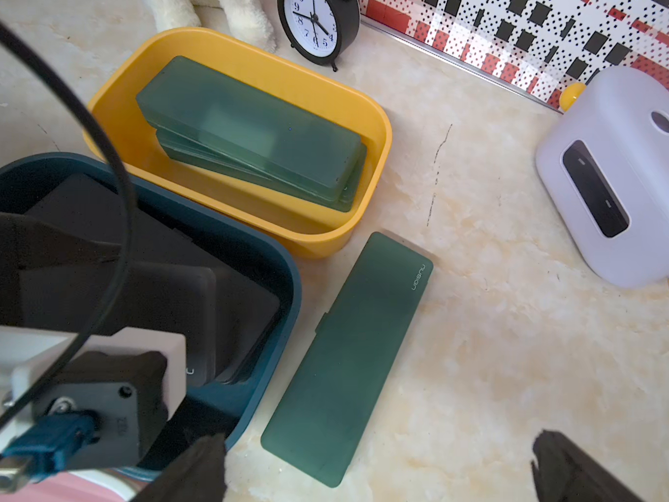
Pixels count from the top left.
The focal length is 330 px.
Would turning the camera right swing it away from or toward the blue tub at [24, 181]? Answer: away from
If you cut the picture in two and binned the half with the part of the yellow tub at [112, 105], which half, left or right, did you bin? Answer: left
